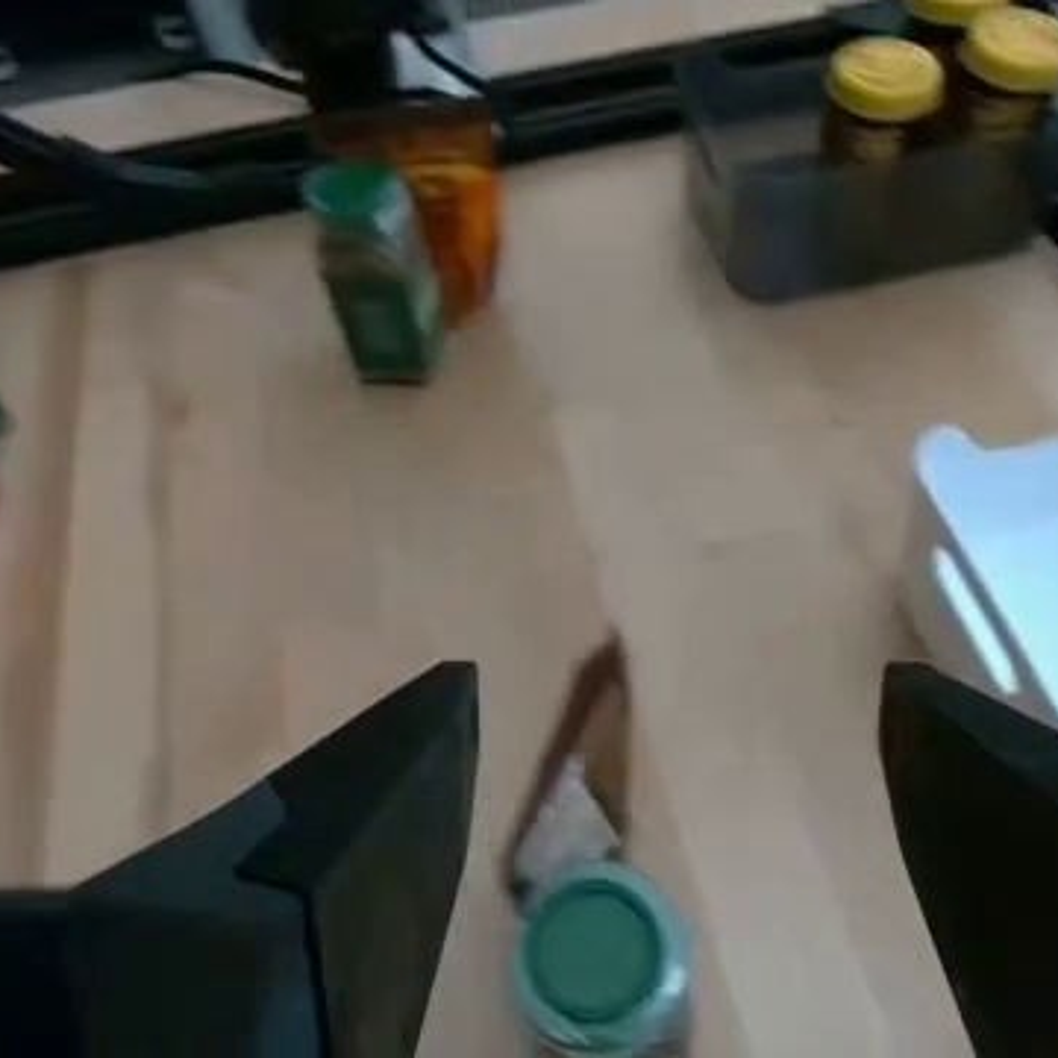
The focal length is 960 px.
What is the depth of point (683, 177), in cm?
58.2
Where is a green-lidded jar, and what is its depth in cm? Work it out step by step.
Pixel: (601, 959)
Opposite edges: (515, 961), (686, 961)
Span in pixels = 686 − 515 = 171 px
Real span ≈ 4.1 cm
Depth = focal length × real span / span in pixels = 960 × 4.1 / 171 = 23.0 cm
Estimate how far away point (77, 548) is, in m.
0.444
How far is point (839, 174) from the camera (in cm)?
45.2
